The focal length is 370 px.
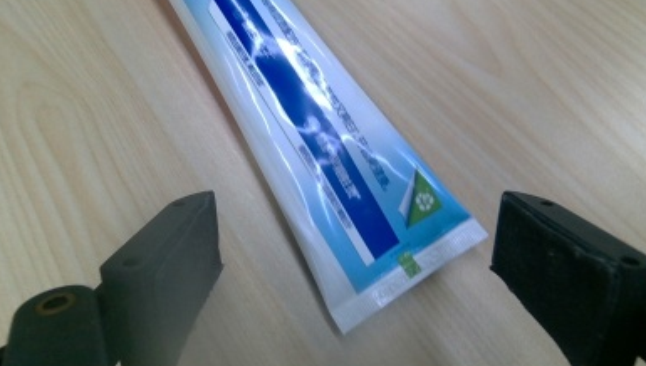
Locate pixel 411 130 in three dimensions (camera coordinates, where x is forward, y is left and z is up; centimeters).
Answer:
(15.0, -3.6, 2.2)

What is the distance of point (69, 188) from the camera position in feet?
0.435

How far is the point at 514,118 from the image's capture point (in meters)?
0.154

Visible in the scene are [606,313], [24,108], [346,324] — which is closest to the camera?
[606,313]

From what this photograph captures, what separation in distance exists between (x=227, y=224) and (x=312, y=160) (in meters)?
0.040

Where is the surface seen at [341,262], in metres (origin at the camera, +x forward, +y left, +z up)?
(0.117, -0.006, -0.026)

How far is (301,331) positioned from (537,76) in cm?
14.8

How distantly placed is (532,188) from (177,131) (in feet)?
0.465

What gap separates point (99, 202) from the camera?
5.18 inches

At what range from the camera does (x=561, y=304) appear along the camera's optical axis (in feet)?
0.237

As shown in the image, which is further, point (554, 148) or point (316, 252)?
point (554, 148)

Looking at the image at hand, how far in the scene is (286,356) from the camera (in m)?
0.118

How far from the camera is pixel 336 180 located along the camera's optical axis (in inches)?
4.72

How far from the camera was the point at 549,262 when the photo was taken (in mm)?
75

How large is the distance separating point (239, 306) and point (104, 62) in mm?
115

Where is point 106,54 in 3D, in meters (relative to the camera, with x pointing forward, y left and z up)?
(0.154, 0.091, 0.054)

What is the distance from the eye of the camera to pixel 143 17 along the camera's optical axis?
0.532ft

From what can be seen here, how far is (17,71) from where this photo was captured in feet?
0.489

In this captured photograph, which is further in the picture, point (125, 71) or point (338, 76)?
point (125, 71)

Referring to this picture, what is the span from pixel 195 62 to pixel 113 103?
0.037 metres

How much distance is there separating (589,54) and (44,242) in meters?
0.239

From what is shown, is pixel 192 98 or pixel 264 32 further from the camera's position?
pixel 192 98

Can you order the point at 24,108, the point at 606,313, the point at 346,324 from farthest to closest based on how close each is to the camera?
the point at 24,108
the point at 346,324
the point at 606,313
